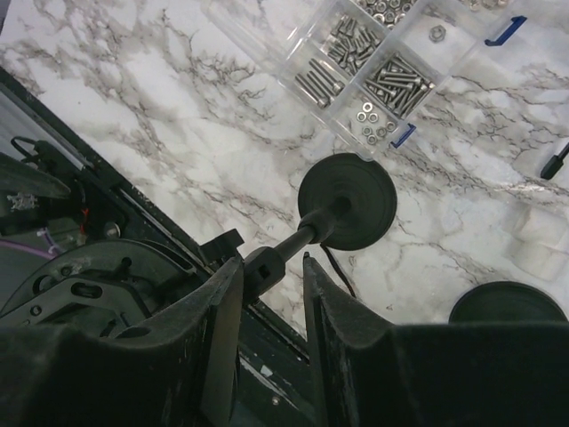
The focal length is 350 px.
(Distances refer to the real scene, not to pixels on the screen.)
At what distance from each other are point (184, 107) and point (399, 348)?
46.4 centimetres

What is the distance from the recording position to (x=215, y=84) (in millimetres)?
426

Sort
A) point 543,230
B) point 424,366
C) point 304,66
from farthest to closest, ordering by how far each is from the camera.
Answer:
point 304,66
point 543,230
point 424,366

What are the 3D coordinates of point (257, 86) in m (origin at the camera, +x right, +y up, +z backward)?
(-0.035, 0.151, -0.410)

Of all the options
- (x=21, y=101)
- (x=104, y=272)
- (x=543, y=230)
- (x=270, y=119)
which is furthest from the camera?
(x=21, y=101)

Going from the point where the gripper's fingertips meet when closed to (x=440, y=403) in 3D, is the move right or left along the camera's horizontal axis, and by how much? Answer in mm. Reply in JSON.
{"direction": "right", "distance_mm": 19}

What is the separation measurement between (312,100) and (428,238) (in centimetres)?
19.7

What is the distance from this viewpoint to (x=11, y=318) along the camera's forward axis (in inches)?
5.09

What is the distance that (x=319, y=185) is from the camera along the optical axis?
0.39m

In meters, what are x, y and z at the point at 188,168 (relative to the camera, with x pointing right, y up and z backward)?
(-0.129, 0.062, -0.461)

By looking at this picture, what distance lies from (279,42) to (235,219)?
0.22 metres

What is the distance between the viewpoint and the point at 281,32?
389 mm

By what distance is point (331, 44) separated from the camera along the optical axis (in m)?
0.37

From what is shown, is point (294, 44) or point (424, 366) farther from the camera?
point (294, 44)

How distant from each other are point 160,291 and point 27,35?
22.79 inches

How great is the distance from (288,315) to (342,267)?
100 millimetres

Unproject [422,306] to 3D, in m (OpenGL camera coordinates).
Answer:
(0.153, -0.102, -0.391)

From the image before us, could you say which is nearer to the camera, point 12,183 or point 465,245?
point 12,183

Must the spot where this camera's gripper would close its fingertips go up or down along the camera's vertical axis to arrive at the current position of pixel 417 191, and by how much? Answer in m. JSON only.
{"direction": "up", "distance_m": 0.045}

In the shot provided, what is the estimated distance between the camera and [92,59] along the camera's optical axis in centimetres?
48.2

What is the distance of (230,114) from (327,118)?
12.2 centimetres

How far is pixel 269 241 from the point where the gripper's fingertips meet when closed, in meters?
0.29

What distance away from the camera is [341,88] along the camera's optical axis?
1.213 feet

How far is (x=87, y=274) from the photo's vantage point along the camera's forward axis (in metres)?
0.14

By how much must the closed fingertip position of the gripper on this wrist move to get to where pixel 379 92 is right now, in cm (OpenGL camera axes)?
(10.1, 14.6, -20.7)

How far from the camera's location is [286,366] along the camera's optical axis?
0.47 m

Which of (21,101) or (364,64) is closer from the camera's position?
(364,64)
